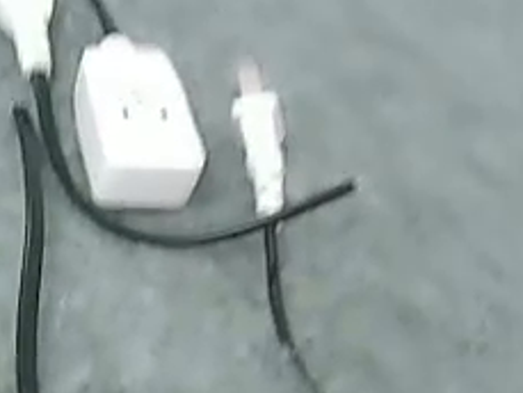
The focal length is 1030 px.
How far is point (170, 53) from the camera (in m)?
0.342
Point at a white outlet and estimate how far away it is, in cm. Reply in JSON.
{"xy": [140, 142], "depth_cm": 28.8}
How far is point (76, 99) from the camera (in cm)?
31.4
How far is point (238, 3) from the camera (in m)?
0.364
